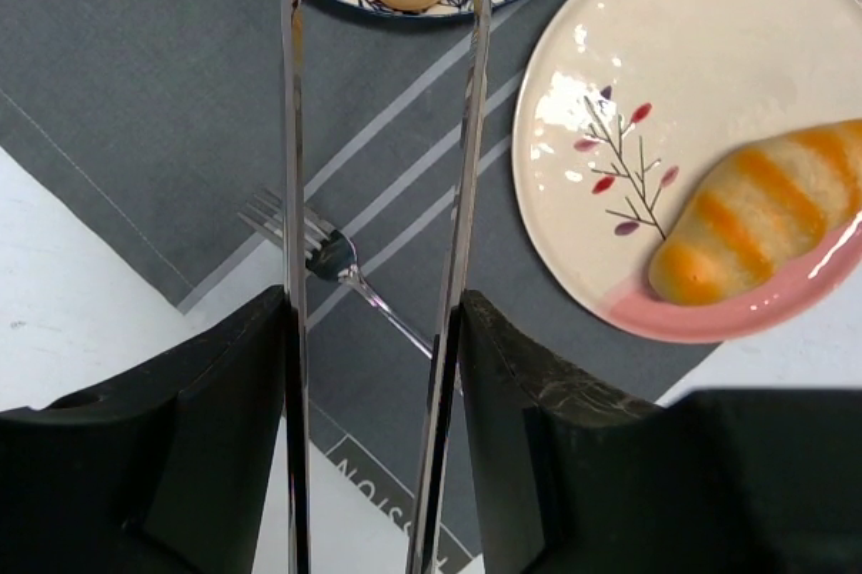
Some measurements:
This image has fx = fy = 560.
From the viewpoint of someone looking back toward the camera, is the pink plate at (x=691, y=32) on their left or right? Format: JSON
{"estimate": "left"}
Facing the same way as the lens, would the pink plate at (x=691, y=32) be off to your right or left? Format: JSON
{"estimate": "right"}
